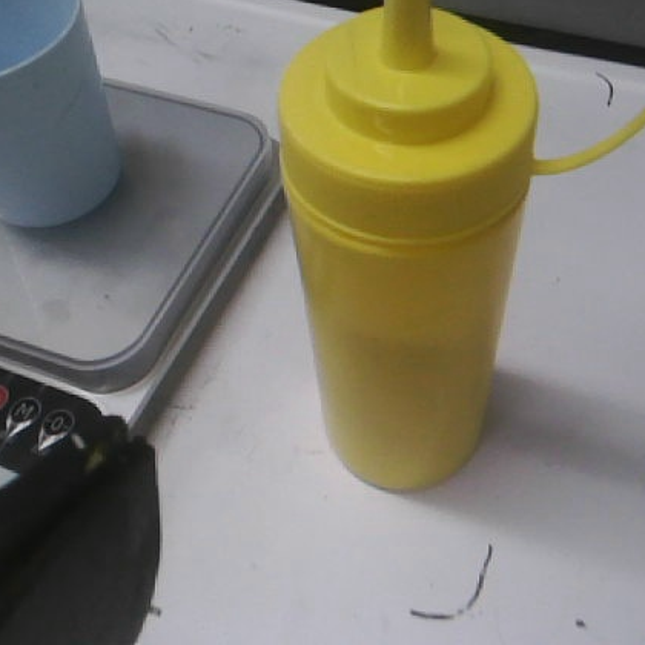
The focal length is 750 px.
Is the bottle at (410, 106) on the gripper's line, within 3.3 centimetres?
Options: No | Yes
No

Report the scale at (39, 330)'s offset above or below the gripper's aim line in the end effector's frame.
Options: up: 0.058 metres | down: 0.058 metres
down: 0.058 metres

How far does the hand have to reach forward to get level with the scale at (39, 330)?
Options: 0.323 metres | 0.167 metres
0.167 metres

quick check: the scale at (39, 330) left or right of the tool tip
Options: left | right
left

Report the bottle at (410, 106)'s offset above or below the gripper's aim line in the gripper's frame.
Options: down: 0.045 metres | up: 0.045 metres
up: 0.045 metres

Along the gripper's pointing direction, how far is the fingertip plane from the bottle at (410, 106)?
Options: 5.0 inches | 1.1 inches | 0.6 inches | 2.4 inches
2.4 inches

